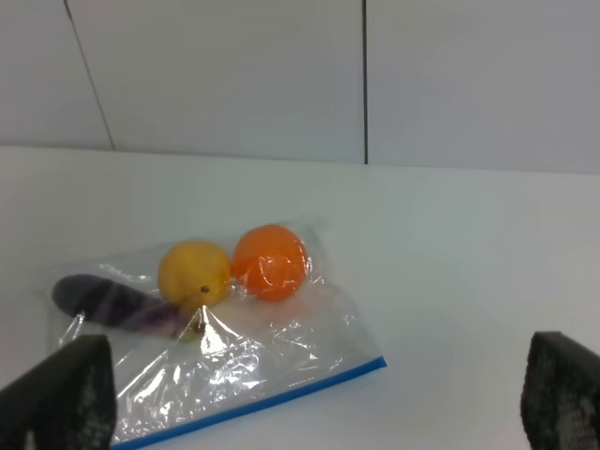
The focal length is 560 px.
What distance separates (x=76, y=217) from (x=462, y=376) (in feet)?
1.669

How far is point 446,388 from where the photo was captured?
1.595 ft

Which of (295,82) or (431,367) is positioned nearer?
(431,367)

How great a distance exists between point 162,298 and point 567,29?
50.8 centimetres

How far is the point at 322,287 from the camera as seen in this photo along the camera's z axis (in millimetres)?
594

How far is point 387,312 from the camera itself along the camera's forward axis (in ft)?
1.832

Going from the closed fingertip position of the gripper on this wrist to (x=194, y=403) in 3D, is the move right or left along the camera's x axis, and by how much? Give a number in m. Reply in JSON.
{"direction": "left", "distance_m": 0.095}

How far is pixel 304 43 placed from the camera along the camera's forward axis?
67.3 centimetres

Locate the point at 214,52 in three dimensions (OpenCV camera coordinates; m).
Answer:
(-0.105, -0.218, 0.709)

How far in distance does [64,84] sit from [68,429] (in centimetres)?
79.2

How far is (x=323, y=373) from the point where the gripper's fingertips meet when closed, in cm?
40.1

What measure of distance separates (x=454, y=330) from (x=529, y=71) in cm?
30.9

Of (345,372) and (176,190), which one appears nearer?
(345,372)

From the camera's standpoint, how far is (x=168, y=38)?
711 mm

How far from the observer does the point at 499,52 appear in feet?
2.066

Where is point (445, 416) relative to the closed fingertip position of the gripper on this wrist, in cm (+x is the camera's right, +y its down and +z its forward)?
(11.6, 12.4, 34.6)

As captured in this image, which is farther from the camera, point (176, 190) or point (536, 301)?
point (176, 190)

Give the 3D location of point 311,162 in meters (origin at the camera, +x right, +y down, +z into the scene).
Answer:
(0.019, -0.091, 0.790)

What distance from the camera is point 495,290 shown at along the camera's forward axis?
57.1 centimetres

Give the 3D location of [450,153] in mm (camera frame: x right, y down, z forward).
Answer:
(195, -96, 729)

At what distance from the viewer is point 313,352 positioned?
52.7cm

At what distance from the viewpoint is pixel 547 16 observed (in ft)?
1.943

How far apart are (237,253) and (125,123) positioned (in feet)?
1.155

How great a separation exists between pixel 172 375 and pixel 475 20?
480 mm

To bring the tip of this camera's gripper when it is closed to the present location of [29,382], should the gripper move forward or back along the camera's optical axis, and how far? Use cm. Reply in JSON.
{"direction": "back", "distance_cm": 2.4}
